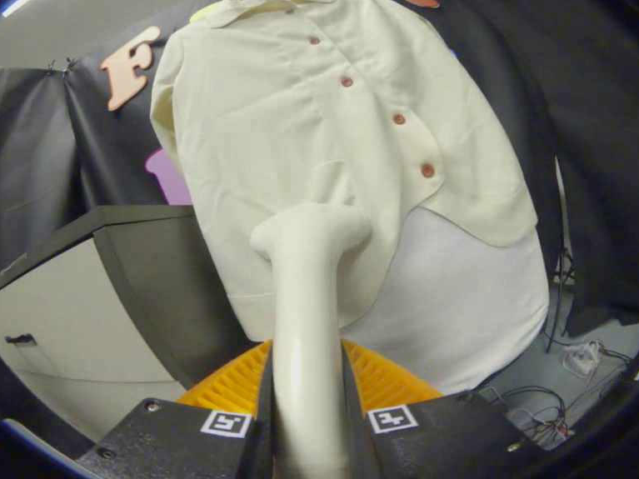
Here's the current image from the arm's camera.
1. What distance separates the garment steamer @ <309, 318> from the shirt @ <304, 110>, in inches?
10.2 in.
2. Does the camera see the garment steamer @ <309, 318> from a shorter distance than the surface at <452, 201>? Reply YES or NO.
YES.
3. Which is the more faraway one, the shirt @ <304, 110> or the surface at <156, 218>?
The shirt @ <304, 110>.
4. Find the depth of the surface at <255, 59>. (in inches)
10.8 in.
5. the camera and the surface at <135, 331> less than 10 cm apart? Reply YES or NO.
NO.
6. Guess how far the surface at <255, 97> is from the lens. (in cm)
27.6 cm.
